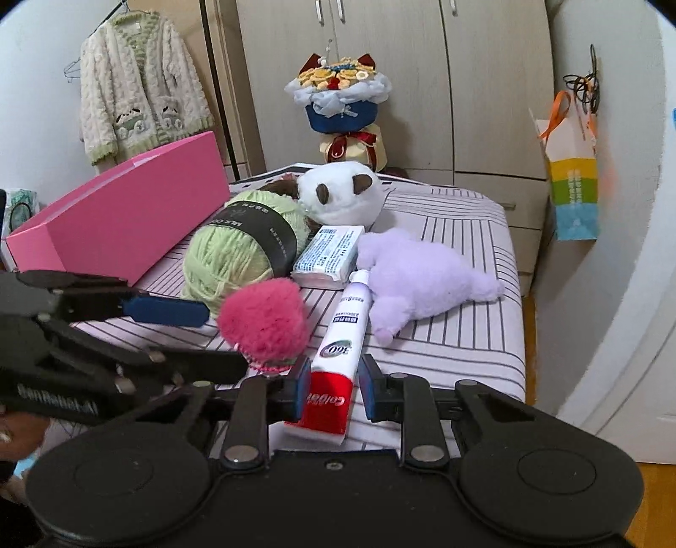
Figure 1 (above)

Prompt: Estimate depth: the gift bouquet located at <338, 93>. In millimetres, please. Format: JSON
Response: {"answer_mm": 667}

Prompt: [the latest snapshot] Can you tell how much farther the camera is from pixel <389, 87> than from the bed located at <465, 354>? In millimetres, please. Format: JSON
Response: {"answer_mm": 526}

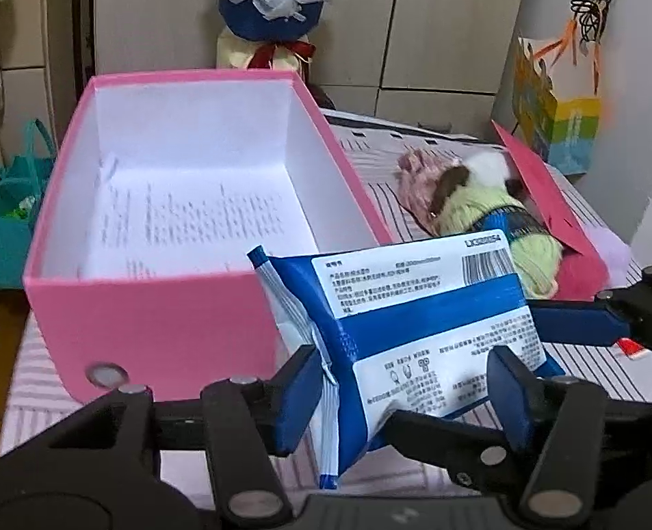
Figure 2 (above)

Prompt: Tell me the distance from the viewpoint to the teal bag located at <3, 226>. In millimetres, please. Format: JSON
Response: {"answer_mm": 890}

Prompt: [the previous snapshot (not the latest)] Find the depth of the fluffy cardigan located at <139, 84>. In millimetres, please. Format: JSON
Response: {"answer_mm": 830}

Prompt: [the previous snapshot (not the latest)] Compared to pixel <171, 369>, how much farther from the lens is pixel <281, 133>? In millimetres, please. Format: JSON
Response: {"answer_mm": 924}

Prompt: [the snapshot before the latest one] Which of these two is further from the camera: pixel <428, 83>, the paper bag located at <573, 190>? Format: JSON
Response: {"answer": "pixel <428, 83>"}

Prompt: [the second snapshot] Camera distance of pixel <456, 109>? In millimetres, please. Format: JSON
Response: {"answer_mm": 1316}

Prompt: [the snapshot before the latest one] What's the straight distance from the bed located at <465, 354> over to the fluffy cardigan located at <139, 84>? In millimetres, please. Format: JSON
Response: {"answer_mm": 1332}

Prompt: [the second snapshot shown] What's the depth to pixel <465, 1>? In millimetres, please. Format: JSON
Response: {"answer_mm": 1114}

